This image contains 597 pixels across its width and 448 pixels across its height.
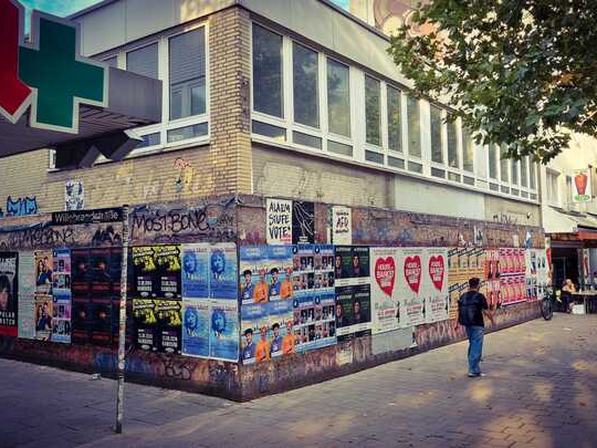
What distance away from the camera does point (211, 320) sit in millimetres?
8681

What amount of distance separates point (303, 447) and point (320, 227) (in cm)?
443

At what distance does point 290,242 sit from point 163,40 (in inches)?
180

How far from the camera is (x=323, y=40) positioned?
1110 cm

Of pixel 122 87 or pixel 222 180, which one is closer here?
pixel 122 87

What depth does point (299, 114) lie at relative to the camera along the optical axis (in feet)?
34.7

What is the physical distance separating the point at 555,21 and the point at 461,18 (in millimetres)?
1895

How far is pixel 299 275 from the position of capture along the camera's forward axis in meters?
9.43

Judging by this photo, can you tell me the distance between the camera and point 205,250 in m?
8.83

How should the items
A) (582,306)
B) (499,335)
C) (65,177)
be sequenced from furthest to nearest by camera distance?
1. (582,306)
2. (499,335)
3. (65,177)

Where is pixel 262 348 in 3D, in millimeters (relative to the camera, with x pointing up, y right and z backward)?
(-1932, -554, -8652)

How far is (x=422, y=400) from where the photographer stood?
826cm

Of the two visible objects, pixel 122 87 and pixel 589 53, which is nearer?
pixel 122 87

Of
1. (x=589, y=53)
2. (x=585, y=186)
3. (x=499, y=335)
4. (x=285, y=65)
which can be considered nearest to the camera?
(x=589, y=53)

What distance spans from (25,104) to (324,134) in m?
6.28

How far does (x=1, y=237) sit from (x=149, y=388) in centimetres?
581

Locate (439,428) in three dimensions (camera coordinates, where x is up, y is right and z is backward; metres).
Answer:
(-2.53, 1.74, -6.85)

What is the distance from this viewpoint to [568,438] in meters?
6.28

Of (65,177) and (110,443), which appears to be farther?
(65,177)

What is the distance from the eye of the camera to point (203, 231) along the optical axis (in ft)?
29.1

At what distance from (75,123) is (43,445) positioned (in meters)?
3.73

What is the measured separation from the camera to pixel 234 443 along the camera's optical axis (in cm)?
648

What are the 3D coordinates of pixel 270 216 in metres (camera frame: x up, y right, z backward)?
(0.12, -0.45, -8.98)
